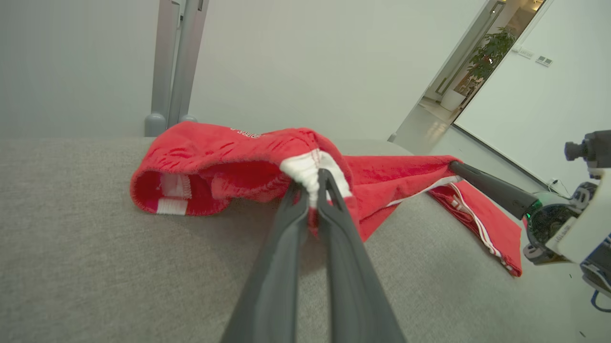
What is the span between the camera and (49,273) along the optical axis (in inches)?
4.71

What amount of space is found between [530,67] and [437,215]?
370.1 cm

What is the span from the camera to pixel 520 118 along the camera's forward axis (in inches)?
111.65

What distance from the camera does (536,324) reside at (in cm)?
27.1

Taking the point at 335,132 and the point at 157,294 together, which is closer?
the point at 157,294

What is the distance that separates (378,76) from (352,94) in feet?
0.381

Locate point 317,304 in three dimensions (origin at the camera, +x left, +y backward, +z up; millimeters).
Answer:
(-9, -170, -104)

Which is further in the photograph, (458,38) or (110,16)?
(458,38)

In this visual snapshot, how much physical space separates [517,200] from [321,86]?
0.592 meters

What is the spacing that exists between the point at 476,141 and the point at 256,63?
12.036ft

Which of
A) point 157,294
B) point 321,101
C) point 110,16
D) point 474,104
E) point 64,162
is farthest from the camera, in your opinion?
point 474,104

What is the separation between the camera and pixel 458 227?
0.365m

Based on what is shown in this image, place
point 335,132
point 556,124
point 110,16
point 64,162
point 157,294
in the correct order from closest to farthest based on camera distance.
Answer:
point 157,294
point 64,162
point 110,16
point 335,132
point 556,124

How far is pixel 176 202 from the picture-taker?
0.611 feet

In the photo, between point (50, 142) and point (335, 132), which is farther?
point (335, 132)

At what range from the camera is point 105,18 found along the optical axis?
37.0 cm

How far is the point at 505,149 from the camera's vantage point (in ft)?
9.732

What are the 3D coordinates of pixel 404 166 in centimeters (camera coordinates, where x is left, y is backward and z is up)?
(-11.3, -26.6, -0.4)

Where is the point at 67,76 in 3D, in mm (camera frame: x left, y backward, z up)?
(421, -389, 153)

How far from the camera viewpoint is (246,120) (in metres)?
0.659

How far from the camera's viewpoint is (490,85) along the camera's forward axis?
9.925 ft

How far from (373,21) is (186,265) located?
753 millimetres

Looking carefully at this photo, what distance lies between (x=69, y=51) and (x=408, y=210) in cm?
60.6
